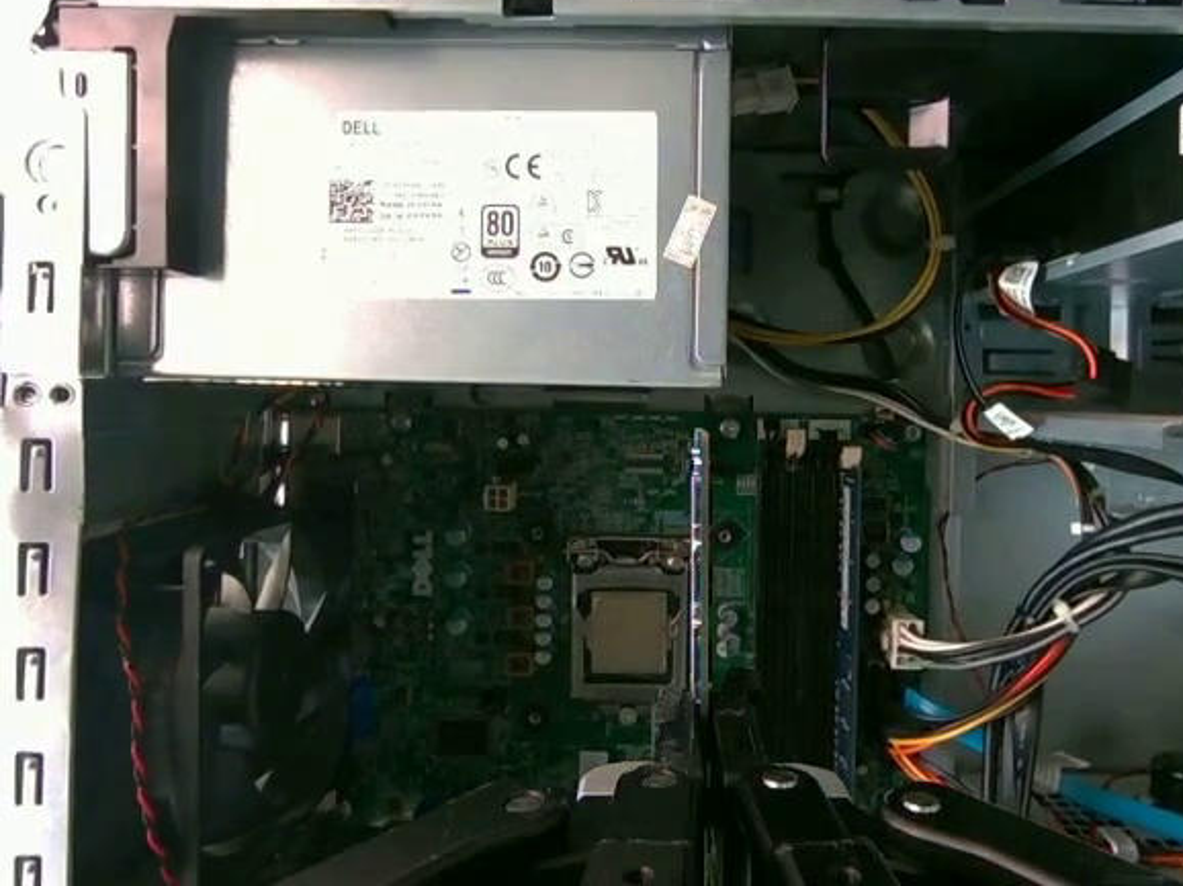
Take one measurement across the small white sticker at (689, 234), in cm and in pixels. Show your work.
True span ≈ 1.5 cm
Edge pixels: (677, 263), (703, 201)
Span in the image = √((703 − 677)² + (263 − 201)²) = 67 px
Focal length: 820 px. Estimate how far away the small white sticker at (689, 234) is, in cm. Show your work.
Depth = focal length × true span ÷ span in the image = 820 × 1.5 ÷ 67 = 18.4 cm
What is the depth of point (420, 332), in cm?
18.3
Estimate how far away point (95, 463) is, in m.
0.175
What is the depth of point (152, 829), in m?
0.178
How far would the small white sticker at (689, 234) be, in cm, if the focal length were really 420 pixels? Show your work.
Depth = focal length × true span ÷ span in the image = 420 × 1.5 ÷ 67 = 9.4 cm
